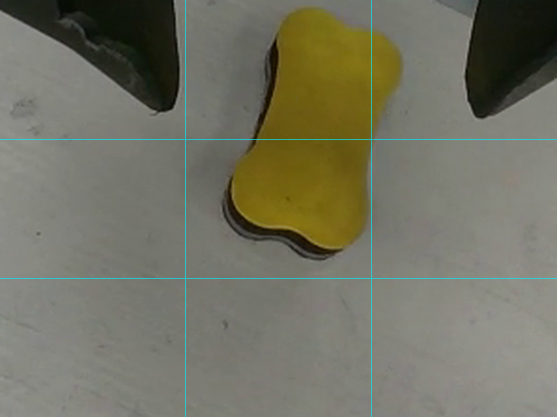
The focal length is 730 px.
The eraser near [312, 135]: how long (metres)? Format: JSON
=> {"result_m": 0.070}
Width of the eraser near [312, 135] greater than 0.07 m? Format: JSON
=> {"result": false}
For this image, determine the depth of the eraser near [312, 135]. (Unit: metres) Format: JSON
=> {"result_m": 0.215}
